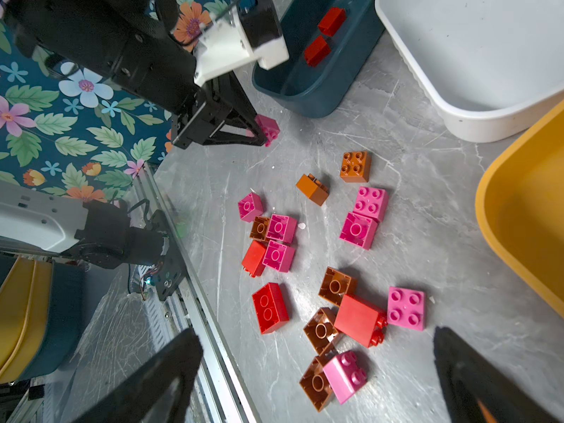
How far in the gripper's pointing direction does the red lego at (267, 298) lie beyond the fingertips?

15.8 cm

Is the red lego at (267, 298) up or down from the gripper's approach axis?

down

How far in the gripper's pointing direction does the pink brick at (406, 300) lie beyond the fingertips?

10.1 cm

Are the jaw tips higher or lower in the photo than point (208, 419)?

higher

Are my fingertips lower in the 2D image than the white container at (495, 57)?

yes

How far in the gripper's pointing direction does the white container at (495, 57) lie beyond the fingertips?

24.2 cm

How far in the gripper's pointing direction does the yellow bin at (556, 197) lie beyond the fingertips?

12.1 cm

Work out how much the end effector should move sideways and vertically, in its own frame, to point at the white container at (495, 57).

right 20.0 cm, up 10.8 cm

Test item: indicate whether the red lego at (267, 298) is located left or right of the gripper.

left

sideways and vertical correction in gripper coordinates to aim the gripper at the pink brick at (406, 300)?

right 8.6 cm, down 8.5 cm

